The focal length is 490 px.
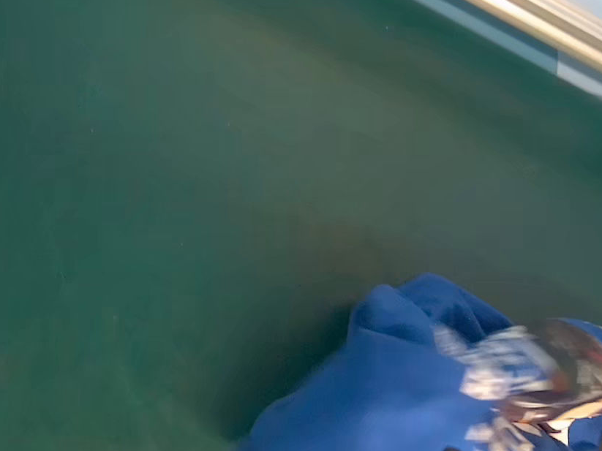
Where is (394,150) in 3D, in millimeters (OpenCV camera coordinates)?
(80, -62, 426)

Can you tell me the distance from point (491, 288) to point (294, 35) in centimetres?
26.2

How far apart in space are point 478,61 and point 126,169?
370 mm

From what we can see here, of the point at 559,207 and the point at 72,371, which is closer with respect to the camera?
the point at 72,371

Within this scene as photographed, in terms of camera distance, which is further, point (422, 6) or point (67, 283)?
point (422, 6)

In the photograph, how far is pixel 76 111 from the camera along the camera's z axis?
32.6 cm

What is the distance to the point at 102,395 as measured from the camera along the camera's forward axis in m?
0.291

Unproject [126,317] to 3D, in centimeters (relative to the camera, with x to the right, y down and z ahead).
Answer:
(-10.8, 5.2, 30.6)

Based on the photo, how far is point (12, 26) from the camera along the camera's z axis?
12.76 inches

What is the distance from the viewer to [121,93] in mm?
343

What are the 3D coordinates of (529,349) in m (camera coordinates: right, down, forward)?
(0.115, 0.057, 0.261)

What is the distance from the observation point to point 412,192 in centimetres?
42.1

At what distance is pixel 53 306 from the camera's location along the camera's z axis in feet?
0.957

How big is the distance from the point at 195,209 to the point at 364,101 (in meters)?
0.181

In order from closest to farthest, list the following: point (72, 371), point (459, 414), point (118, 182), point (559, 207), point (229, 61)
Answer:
point (459, 414) < point (72, 371) < point (118, 182) < point (229, 61) < point (559, 207)

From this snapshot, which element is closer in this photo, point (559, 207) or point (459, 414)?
point (459, 414)

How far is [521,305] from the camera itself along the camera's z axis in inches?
17.03

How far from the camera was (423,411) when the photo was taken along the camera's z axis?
0.772 feet

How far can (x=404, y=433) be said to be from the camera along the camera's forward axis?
9.03 inches

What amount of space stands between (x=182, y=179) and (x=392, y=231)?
6.72 inches

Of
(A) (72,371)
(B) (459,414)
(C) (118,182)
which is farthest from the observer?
(C) (118,182)

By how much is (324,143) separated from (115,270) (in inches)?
7.31

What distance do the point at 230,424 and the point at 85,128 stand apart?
0.204 m
